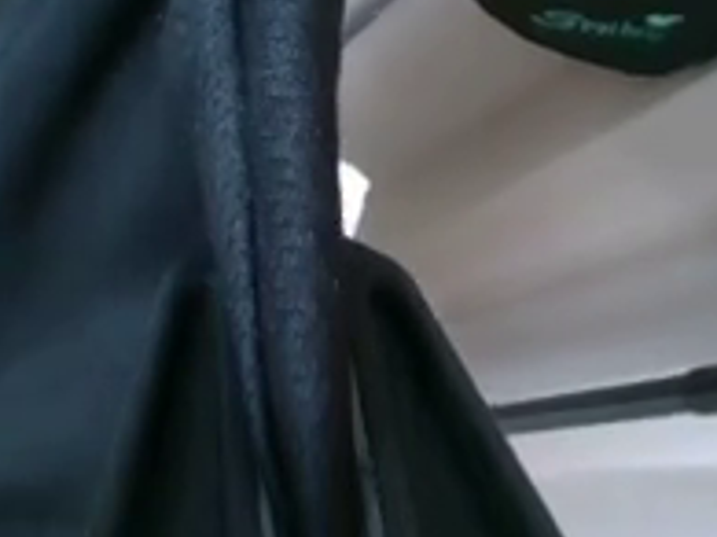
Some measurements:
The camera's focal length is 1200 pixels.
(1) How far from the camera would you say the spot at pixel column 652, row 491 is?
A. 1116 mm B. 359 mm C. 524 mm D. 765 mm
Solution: A
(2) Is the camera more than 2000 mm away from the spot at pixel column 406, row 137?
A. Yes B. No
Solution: B
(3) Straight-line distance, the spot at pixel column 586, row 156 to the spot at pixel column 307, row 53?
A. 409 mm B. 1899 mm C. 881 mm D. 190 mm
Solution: C
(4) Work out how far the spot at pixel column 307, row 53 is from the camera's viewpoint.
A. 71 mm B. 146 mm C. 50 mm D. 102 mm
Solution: D
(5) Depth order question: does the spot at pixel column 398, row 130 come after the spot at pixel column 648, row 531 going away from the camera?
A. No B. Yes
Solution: B
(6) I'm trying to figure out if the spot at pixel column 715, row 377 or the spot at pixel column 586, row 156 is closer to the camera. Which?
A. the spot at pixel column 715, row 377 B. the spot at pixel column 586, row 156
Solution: A
